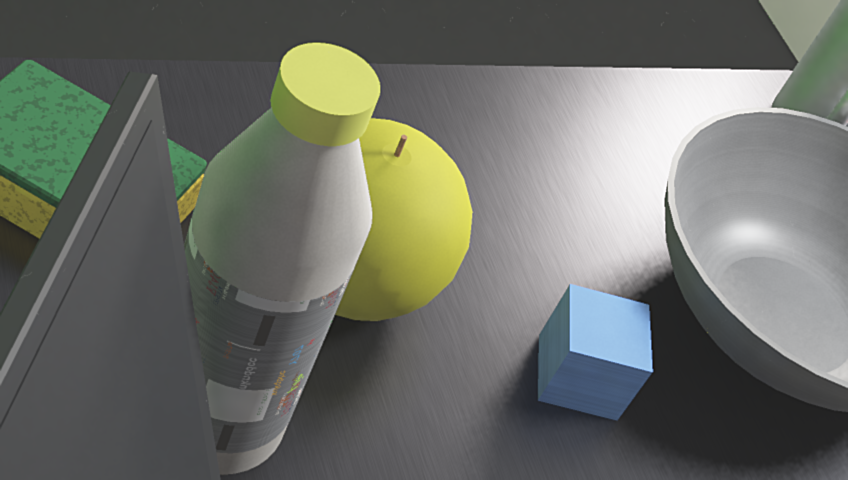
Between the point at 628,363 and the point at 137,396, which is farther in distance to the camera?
the point at 628,363

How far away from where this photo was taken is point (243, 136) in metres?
0.427

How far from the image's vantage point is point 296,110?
39.9 centimetres

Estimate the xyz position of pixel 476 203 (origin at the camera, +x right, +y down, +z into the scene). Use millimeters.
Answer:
(25, -17, 649)

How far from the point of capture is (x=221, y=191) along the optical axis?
42.6cm

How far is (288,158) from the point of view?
41.1 cm

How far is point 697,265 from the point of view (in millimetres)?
582

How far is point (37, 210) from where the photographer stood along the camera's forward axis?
546 millimetres

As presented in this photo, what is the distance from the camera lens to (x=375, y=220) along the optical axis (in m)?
0.527

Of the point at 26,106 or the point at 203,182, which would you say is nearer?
the point at 203,182

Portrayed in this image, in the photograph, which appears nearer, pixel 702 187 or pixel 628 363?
pixel 628 363

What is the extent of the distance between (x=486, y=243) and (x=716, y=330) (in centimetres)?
11.2

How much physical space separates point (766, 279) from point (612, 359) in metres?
0.144

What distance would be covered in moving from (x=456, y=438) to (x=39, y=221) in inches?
7.35

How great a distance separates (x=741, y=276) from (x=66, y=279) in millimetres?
417

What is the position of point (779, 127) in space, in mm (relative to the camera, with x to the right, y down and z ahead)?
(173, -55, 677)

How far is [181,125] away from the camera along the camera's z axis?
62.4 centimetres

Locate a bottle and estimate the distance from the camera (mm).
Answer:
[279,246], 422 mm
